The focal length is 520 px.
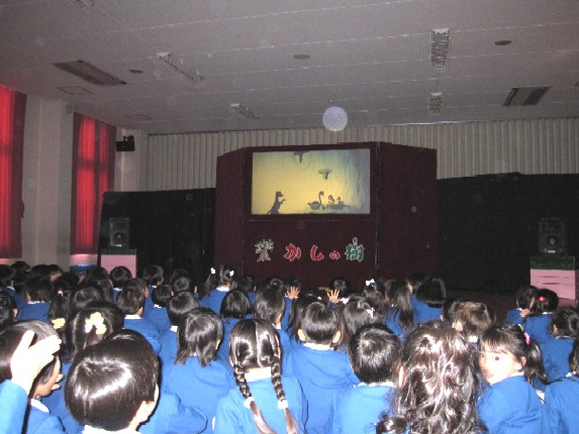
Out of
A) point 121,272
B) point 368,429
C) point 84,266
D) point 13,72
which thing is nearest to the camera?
point 368,429

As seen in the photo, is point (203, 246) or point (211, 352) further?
point (203, 246)

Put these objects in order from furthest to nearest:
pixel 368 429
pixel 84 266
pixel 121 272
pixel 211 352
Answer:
pixel 84 266 > pixel 121 272 > pixel 211 352 > pixel 368 429

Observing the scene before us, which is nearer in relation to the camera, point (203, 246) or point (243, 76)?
point (243, 76)

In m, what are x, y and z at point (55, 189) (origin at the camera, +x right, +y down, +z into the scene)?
(-3.84, -0.46, 8.47)

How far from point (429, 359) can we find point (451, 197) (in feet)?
28.5

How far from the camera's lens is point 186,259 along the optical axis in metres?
9.51

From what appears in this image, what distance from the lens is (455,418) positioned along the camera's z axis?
3.90 ft

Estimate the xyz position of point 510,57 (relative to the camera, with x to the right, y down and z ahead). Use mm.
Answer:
(2681, -1940, 6248)

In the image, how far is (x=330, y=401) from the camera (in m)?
2.25

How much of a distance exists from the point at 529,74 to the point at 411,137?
10.7 ft

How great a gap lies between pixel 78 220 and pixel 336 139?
5144mm

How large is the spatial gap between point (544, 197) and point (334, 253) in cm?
391

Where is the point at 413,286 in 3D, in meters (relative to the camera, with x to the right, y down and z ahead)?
(1.15, 0.64, 4.78)

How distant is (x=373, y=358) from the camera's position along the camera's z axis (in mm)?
1635

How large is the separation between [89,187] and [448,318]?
820cm

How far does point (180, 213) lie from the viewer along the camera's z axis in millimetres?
9616

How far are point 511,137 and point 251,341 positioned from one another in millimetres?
9155

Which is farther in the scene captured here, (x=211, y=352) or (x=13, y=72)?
(x=13, y=72)

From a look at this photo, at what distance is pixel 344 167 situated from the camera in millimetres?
7293

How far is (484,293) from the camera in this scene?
9.04m

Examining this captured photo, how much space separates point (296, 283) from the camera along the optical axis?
4826mm

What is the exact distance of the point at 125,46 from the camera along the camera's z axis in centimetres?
608
